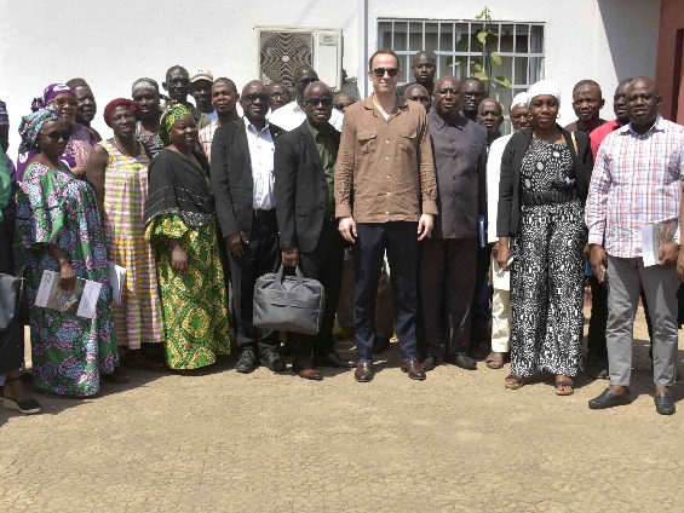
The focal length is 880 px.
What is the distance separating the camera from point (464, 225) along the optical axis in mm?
5450

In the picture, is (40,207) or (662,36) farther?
(662,36)

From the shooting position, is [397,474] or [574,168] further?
[574,168]

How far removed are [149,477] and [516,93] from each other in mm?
5675

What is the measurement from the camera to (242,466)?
405 cm

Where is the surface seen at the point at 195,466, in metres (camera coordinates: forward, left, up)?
(4.06, 0.67, -0.97)

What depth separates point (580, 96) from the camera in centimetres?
565

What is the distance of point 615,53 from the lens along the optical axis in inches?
322

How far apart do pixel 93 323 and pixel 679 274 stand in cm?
331

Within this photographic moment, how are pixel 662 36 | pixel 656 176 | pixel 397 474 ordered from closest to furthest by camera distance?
pixel 397 474
pixel 656 176
pixel 662 36

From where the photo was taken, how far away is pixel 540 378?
5.52m

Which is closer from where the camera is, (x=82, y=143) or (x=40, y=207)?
(x=40, y=207)

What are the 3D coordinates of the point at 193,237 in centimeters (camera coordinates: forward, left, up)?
(542, 91, 12)

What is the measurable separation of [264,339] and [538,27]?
172 inches

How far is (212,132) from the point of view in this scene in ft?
19.0

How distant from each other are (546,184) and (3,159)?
3.05 metres

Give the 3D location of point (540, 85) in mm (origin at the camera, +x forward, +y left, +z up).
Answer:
(5233, -1196, 1030)

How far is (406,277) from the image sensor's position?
5477 millimetres

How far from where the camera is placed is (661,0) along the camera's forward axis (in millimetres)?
8062

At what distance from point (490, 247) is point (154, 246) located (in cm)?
218

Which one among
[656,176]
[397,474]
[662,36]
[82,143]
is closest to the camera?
[397,474]

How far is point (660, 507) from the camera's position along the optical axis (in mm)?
3589

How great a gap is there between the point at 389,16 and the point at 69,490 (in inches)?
218
